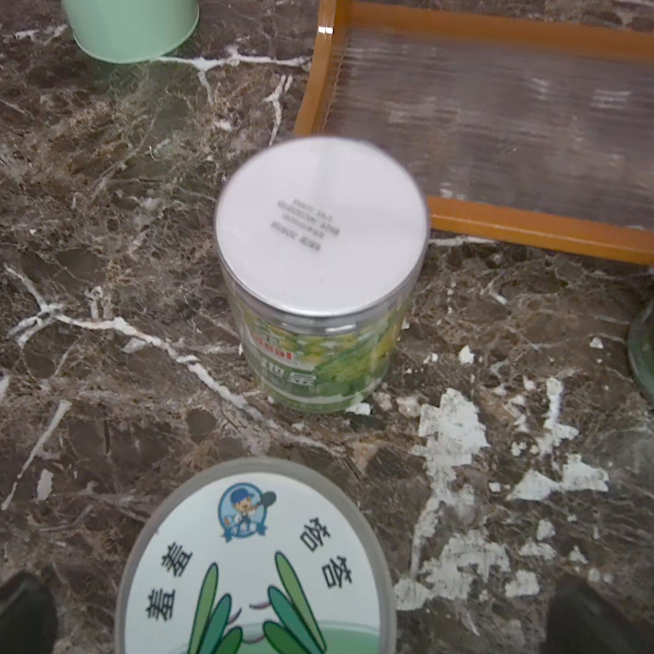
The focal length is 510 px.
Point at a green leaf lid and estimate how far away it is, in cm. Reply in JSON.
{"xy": [256, 612], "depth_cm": 14.5}
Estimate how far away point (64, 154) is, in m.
0.36
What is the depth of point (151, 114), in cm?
37.5
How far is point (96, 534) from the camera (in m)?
0.24
